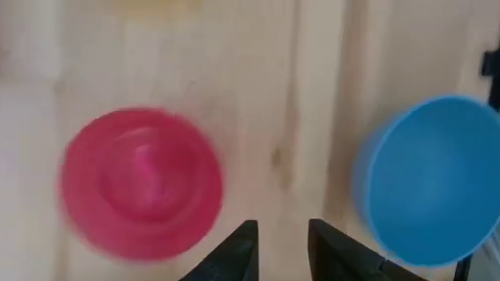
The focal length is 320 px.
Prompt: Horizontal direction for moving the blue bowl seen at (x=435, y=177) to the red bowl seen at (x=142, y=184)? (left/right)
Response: Left

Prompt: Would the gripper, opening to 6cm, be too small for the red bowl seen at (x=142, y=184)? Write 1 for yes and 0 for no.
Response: 1

